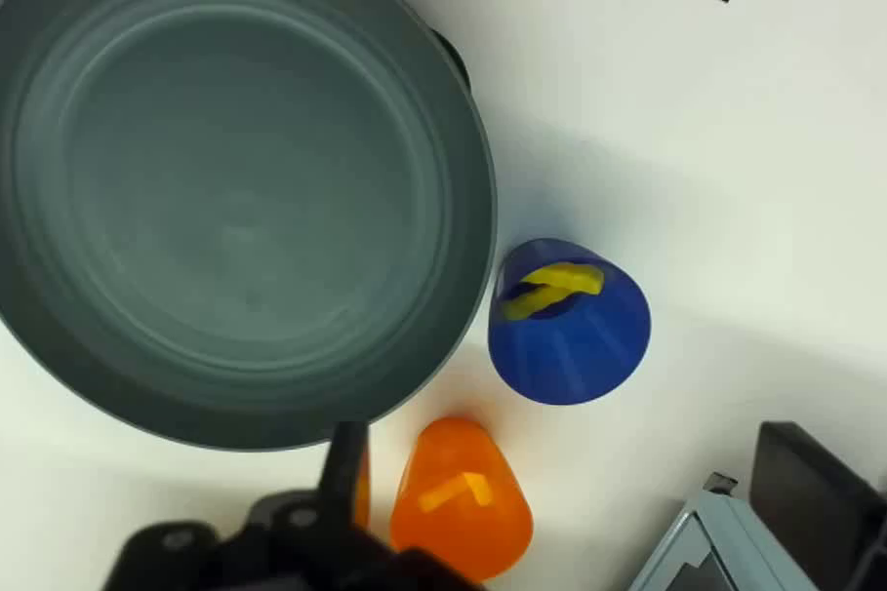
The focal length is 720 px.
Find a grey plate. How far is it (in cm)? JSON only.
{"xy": [224, 191], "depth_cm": 37.3}
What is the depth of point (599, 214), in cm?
39.2
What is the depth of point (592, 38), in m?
0.354
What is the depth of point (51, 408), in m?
0.439
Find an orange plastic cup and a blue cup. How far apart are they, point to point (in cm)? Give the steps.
Orange plastic cup: at (463, 520), depth: about 41.6 cm
Blue cup: at (567, 352), depth: about 39.1 cm
Offset in the image plane: about 11.2 cm
Depth offset = 41.6 - 39.1 = 2.5 cm
Straight-line distance = sqrt(offset in the image plane^2 + depth offset^2) = sqrt(11.2^2 + 2.5^2) = 11.5 cm
